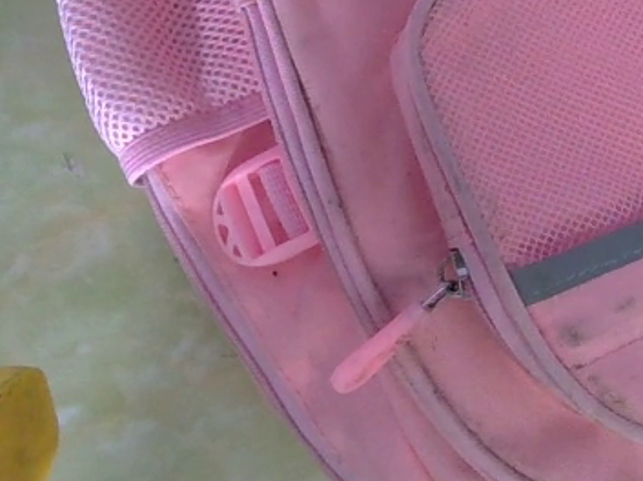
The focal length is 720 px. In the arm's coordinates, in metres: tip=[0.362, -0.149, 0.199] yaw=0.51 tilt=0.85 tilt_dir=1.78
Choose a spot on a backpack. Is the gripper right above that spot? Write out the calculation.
Backpack: pixel (523, 42)
Going straight down, the gripper lands at: (266, 355)
Offset right in the picture ≈ 0.055 m
Offset up in the picture ≈ 0.085 m
Picture right, in the arm's axes = (cos(yaw), sin(yaw)) = (cos(0.51), sin(0.51)) = (0.873, 0.488)
Picture up, in the arm's axes = (-sin(yaw), cos(yaw)) = (-0.488, 0.873)
Move = offset right × picture right + offset up × picture up = 0.055 × (0.873, 0.488) + 0.085 × (-0.488, 0.873) = (0.007, 0.101) m
Goal = tip + move = (0.362, -0.149) + (0.007, 0.101) = (0.369, -0.048) m
Distance to move = √(0.007² + 0.101²) = 0.101 m
Lined up (within 0.02 m)? 0.101 ≥ 0.02, so no
